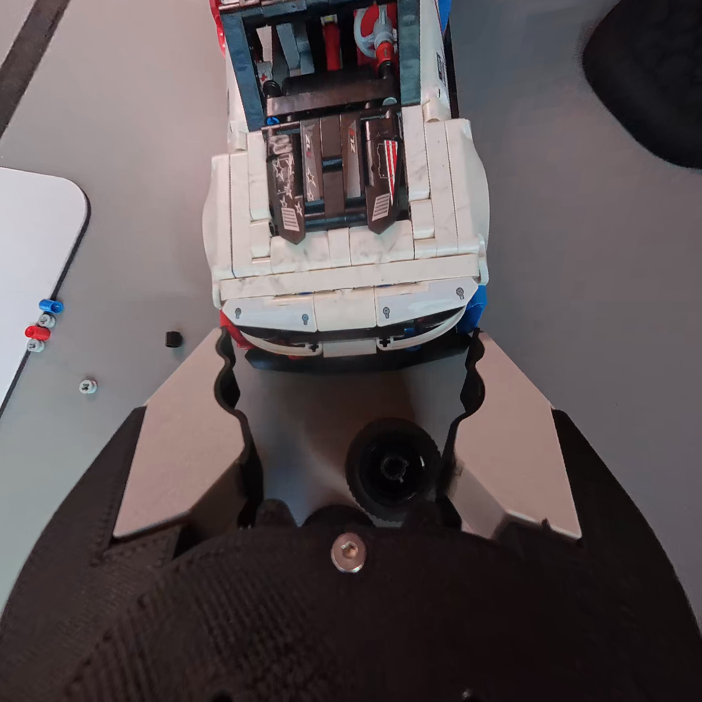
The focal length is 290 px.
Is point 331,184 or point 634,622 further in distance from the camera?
point 331,184

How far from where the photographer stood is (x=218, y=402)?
0.281ft

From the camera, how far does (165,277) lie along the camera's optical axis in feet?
0.599

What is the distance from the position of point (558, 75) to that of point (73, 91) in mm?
342

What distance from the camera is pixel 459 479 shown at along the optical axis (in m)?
0.069

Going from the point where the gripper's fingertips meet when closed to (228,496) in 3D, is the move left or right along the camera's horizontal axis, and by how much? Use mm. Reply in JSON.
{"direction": "left", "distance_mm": 28}

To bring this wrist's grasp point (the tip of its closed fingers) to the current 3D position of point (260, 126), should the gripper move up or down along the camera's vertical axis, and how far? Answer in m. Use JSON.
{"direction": "up", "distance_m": 0.078}

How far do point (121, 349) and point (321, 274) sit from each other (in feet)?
0.466

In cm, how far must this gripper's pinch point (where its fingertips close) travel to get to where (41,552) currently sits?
12.5

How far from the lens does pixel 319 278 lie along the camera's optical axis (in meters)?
0.114

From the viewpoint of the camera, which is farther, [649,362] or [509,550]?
[649,362]

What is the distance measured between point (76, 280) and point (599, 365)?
0.309m

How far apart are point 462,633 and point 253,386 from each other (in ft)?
0.470

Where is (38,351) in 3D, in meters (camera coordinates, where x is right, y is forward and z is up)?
(-0.188, 0.177, 0.000)

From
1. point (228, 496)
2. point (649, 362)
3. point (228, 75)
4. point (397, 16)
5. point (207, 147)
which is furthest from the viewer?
point (207, 147)

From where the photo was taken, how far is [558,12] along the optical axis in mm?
200

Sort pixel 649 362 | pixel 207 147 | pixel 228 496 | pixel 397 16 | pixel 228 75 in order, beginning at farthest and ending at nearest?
pixel 207 147, pixel 649 362, pixel 228 75, pixel 397 16, pixel 228 496

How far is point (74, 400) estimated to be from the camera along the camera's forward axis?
17.0 centimetres

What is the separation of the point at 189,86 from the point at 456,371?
27.1 centimetres

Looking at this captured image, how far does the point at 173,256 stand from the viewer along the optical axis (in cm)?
18.5

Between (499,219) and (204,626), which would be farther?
(499,219)

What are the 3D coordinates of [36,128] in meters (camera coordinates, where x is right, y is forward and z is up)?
(-0.229, 0.214, 0.162)

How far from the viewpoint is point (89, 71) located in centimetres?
22.2

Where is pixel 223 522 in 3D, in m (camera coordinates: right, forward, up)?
(-0.029, 0.067, -0.039)

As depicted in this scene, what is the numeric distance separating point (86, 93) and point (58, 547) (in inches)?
12.32

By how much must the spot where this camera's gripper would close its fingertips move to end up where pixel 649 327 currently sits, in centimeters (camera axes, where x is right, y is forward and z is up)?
(15.7, 0.3, -0.2)

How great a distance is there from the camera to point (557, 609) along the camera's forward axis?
0.044 m
